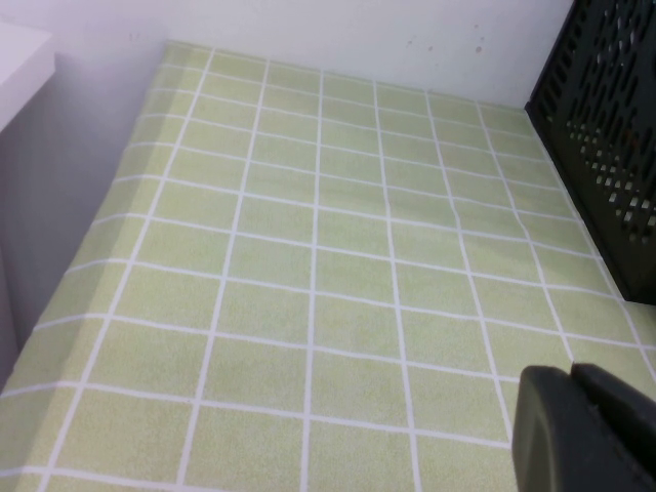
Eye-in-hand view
Relative to the camera, is the spot at pixel (271, 59) farther off than the spot at pixel (212, 268)? Return a boolean.
Answer: true
When you look at this photo, can you tell me which of the two, the spot at pixel (182, 432) or the spot at pixel (303, 32), is positioned farther away from the camera that took it?
Answer: the spot at pixel (303, 32)
Could you estimate how far the spot at pixel (148, 28) is from the camera?
Answer: 20.7 inches
depth from camera for the spot at pixel (139, 419)
Answer: 9.9 inches
From where this photo was taken, how far away is the spot at pixel (543, 279)?
Answer: 14.8 inches
